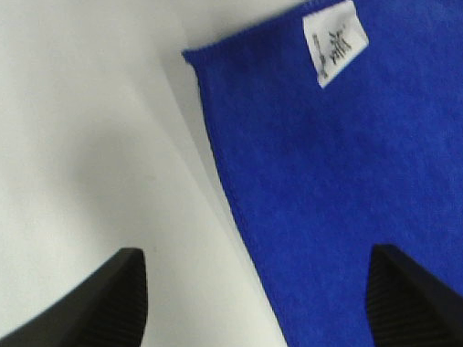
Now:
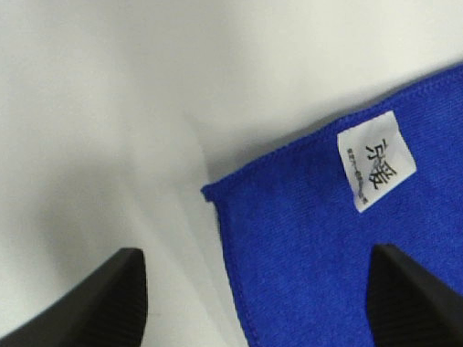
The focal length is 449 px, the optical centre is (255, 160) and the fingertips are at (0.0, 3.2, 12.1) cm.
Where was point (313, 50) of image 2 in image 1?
out of view
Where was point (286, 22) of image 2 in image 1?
out of view
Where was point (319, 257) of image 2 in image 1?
[289, 134]
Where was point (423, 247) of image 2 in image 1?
[381, 129]
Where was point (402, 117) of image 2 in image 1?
[360, 6]
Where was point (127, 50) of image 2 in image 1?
out of view
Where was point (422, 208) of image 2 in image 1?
[380, 92]
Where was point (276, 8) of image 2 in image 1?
out of view
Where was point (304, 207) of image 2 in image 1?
[276, 88]
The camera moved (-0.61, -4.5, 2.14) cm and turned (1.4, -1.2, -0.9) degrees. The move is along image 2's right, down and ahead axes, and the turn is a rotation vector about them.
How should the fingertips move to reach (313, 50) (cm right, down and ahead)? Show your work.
In image 1: out of view, so can't triangulate
Depth by eye ≈ 17.1 cm
Right of the camera = (x - centre x) × depth / focal length = (313 - 255) × 17.1 / 449 = 2.2 cm
Down from the camera = (y - centre y) × depth / focal length = (50 - 160) × 17.1 / 449 = -4.2 cm
Offset = (right, down, depth) - fingertips = (2.2, -4.2, 17.1) - (0.0, 3.2, 12.1) = (2.2, -7.4, 5.0) cm
Between the fingers? no
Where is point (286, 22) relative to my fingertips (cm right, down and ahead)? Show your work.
In image 1: out of view, so can't triangulate
Depth by eye ≈ 16.7 cm
Right of the camera = (x - centre x) × depth / focal length = (286 - 255) × 16.7 / 449 = 1.2 cm
Down from the camera = (y - centre y) × depth / focal length = (22 - 160) × 16.7 / 449 = -5.1 cm
Offset = (right, down, depth) - fingertips = (1.2, -5.1, 16.7) - (0.0, 3.2, 12.1) = (1.2, -8.3, 4.6) cm
Between the fingers? no
